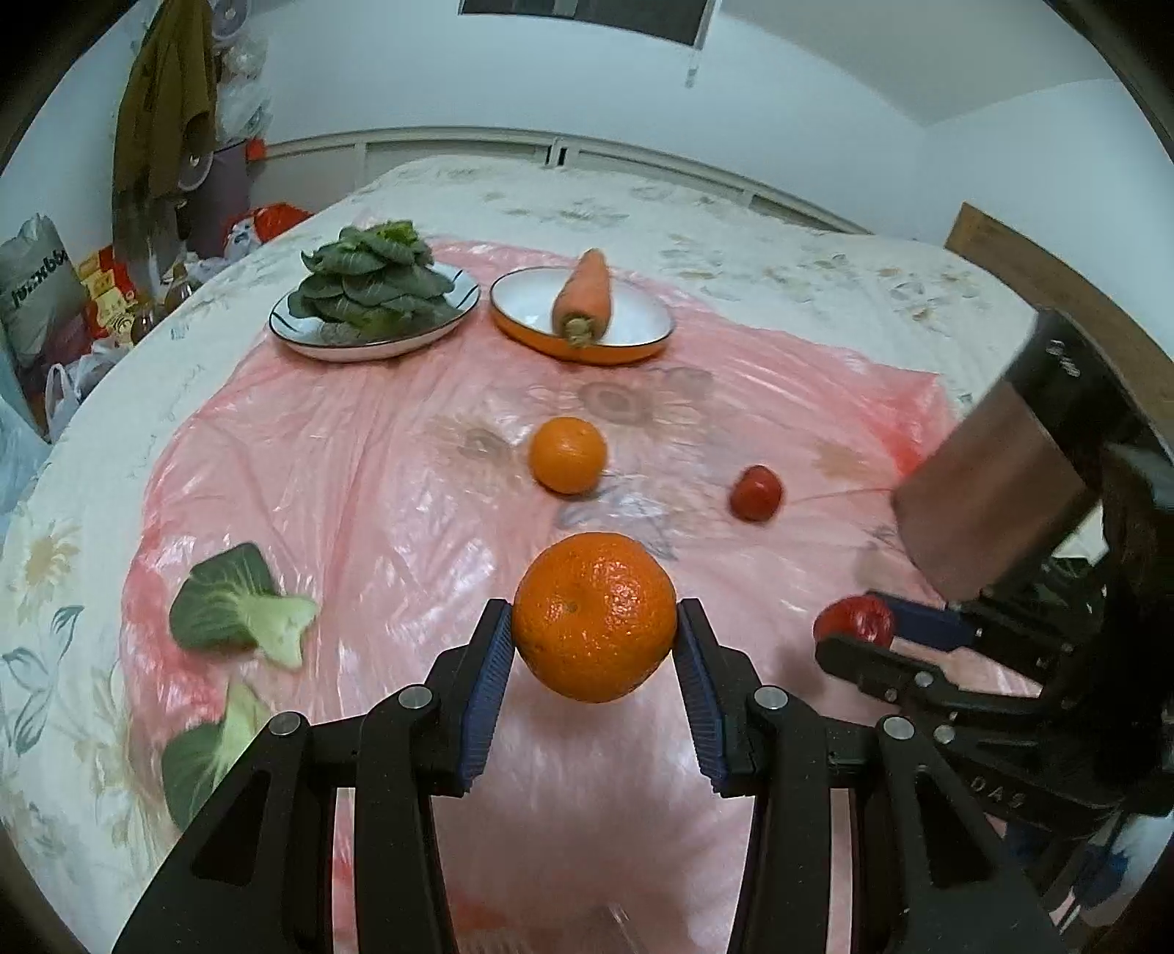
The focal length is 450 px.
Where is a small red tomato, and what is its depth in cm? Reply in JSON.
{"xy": [756, 494], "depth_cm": 25.9}
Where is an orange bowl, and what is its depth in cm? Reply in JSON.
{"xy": [646, 316], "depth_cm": 40.9}
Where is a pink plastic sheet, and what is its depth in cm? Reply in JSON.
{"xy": [367, 478], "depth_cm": 22.0}
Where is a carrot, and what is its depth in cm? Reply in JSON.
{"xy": [585, 294], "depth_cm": 33.8}
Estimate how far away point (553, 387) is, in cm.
31.3
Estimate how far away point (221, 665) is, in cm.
13.8
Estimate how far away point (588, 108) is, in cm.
124.7
